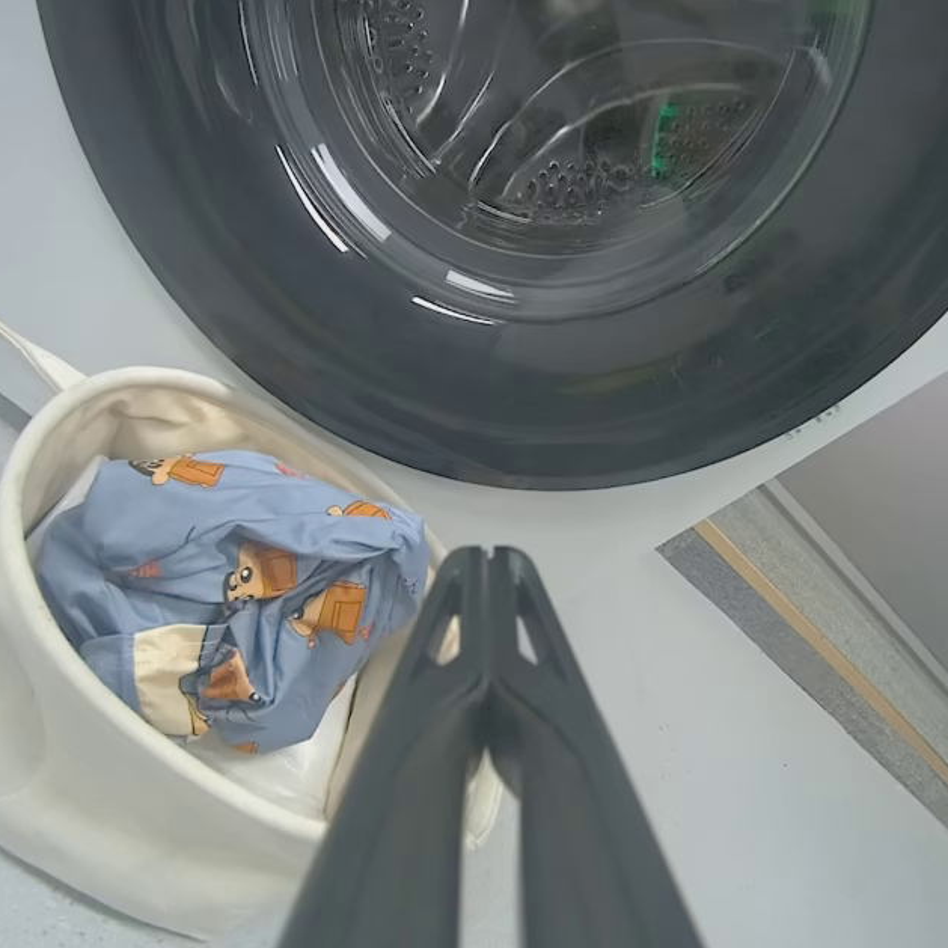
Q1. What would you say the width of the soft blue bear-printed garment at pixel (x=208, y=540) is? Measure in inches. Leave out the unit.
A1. 7.4

